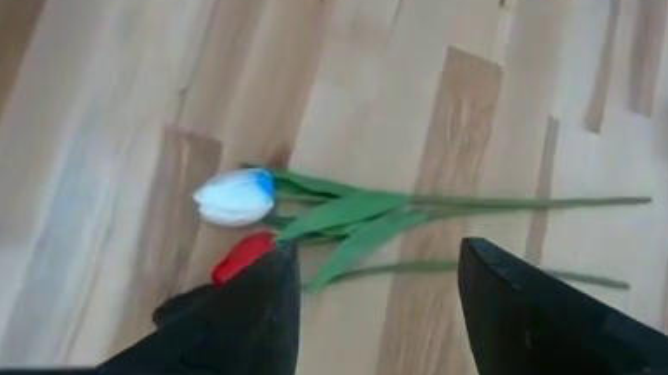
[request] Camera distance of point (200,85)? Roughly is fine. Answer in a sentence.
[reply] Its depth is about 36 cm.
[request] Distance of point (306,358) from camera < 20 cm?
[reply] No
[request] Is point (23,294) out past 77 cm from the camera?
[reply] No
[request] Which one's further back, point (122,172) or point (491,174)? Answer in a sentence.
[reply] I'd go with point (491,174).
[request] Point (604,18) — depth? Roughly is fine. Tell me briefly.
[reply] Depth: 44 cm.
[request] What's the camera's distance to point (372,14)? Roughly is fine. Answer in a sentence.
[reply] The camera is 39 cm from point (372,14).
